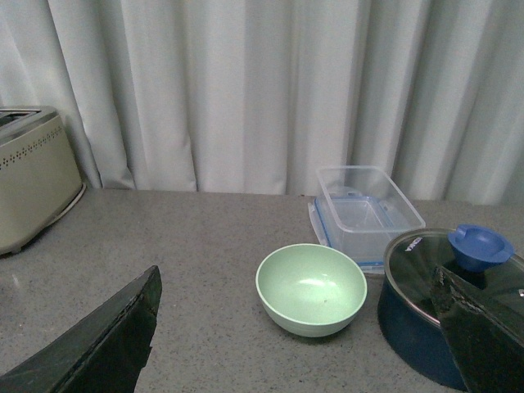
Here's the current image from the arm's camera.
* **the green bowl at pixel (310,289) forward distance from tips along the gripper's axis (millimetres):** 247
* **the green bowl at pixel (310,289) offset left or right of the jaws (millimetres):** right by 57
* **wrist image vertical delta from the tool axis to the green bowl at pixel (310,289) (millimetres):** down by 256
